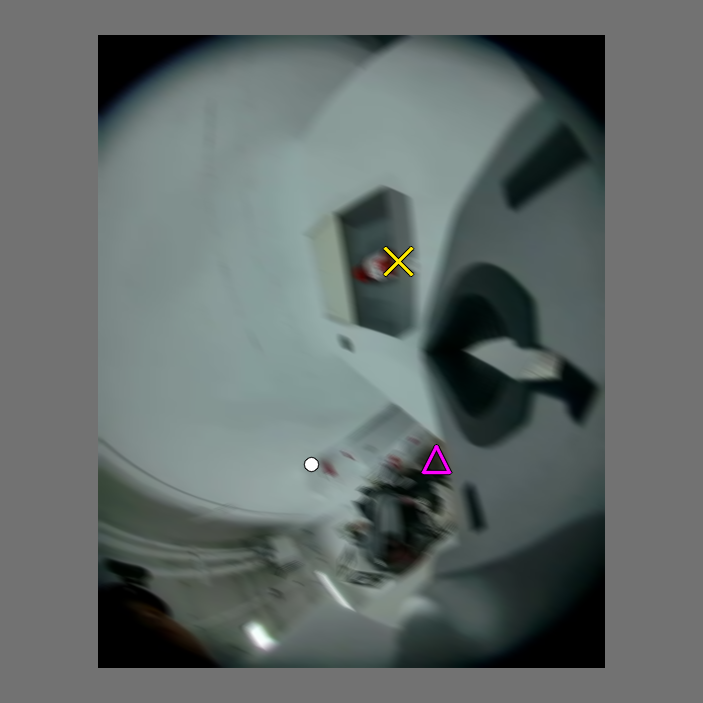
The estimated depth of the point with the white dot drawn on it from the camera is 1022 millimetres.
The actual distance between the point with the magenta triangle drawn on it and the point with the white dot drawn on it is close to 1512 millimetres.
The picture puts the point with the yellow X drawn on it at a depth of 192 millimetres.
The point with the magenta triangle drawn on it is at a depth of 1470 millimetres.
